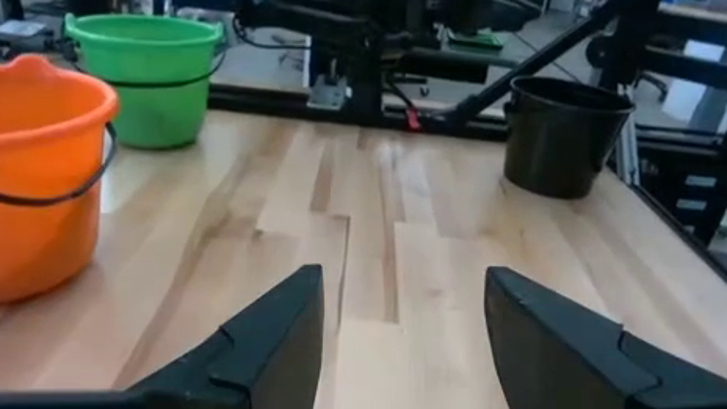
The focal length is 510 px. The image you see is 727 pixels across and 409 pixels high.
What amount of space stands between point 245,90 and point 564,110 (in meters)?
0.49

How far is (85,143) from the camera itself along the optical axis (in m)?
0.32

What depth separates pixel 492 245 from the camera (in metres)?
0.50

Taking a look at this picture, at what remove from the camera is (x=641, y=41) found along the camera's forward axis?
70.9cm

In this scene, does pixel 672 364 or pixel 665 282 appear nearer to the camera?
pixel 672 364

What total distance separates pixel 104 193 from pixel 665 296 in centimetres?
53.9

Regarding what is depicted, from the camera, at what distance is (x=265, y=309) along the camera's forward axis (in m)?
0.08

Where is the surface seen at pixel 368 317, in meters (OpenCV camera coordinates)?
(0.004, 0.085, 0.385)

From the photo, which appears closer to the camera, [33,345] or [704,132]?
[33,345]

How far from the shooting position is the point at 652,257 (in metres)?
0.51

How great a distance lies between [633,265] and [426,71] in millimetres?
691

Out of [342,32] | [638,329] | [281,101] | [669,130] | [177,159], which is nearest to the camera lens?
[638,329]

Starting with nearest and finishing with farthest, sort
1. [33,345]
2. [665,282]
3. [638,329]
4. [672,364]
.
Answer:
1. [672,364]
2. [33,345]
3. [638,329]
4. [665,282]

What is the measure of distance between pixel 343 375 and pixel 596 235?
343mm

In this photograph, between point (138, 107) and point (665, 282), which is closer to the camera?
point (665, 282)

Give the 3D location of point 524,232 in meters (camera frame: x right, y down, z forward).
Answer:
(0.167, 0.029, 0.530)

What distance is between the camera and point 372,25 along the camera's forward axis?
0.70 meters

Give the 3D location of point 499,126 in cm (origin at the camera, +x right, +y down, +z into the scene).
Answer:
(21.0, -12.2, 78.7)

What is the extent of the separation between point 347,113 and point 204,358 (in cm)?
72.2

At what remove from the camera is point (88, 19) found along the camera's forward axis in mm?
593

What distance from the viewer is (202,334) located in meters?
0.35

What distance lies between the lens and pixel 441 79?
42.87 inches
